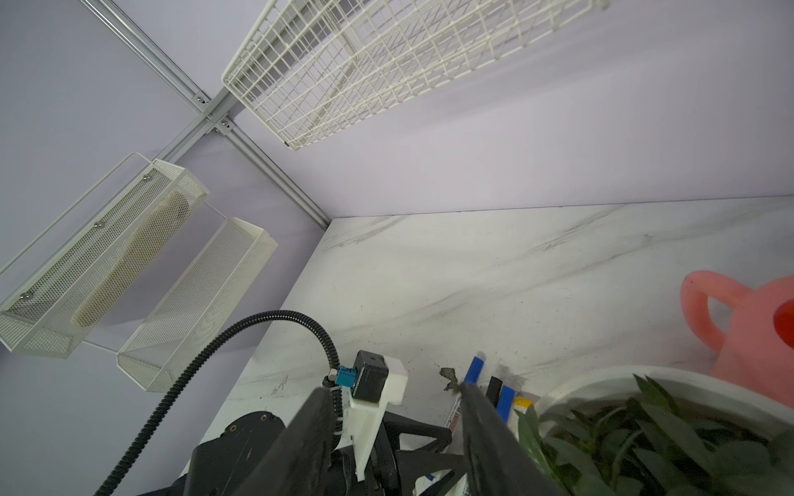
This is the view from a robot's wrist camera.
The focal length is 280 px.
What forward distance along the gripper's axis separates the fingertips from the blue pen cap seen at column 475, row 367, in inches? Around 7.1 inches to go.
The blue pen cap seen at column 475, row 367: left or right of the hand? I'm going with right.
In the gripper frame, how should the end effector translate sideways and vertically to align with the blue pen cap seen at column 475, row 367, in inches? Move 4.2 inches to the right and 8.0 inches down.
